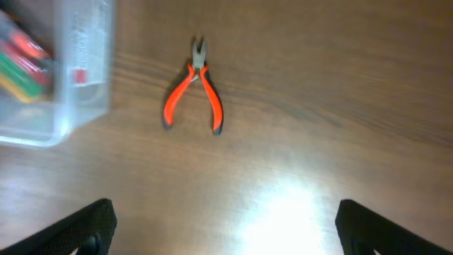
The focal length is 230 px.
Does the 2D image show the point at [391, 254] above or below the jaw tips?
In the 2D image, the point at [391, 254] is below the jaw tips.
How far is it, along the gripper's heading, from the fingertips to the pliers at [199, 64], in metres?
Approximately 0.192 metres.
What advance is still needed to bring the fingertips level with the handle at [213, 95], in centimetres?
That'd be 18.4 centimetres.
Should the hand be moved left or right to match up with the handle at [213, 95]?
Left!
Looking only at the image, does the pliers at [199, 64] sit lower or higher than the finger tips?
In the image, the pliers at [199, 64] appears higher than the finger tips.
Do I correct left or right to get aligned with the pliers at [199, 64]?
It's left for the pliers at [199, 64].
